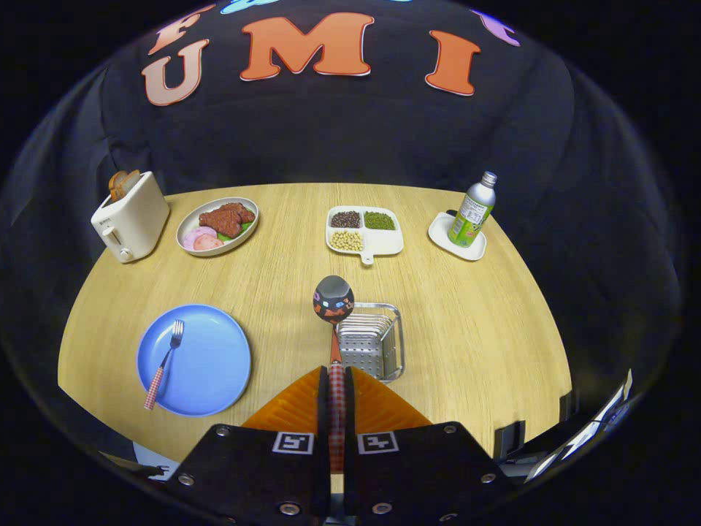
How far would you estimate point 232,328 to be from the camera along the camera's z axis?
0.985 feet

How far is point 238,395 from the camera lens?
0.739ft

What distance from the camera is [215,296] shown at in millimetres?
354

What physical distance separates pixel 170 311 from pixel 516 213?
1.046 meters

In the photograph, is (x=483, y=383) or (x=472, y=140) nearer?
(x=483, y=383)

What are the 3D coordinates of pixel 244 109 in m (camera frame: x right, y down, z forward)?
(-0.281, -0.497, 0.481)

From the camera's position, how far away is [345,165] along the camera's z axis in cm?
65.5

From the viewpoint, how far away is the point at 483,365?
286 mm

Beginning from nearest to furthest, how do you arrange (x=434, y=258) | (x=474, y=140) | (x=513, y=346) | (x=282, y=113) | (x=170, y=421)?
(x=170, y=421), (x=513, y=346), (x=434, y=258), (x=282, y=113), (x=474, y=140)

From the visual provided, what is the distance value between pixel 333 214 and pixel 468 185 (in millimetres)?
508

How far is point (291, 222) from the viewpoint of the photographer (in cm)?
49.9

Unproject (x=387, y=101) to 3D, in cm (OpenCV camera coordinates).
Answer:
(10.5, -48.9, 48.4)

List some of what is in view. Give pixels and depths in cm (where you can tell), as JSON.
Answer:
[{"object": "table", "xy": [484, 329], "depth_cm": 33.2}, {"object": "bottle", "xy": [472, 210], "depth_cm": 38.1}, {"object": "small white tray", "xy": [440, 232], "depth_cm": 48.8}, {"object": "blue plate", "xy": [214, 365], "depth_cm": 26.4}, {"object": "wire holder", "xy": [371, 343]}, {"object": "fork", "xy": [165, 362], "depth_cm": 24.1}]

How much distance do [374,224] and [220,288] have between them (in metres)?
0.322

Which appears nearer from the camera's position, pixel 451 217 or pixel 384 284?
pixel 384 284

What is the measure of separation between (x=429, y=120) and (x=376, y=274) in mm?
523

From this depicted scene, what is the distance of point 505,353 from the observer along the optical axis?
297mm

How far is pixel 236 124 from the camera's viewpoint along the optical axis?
0.519 m
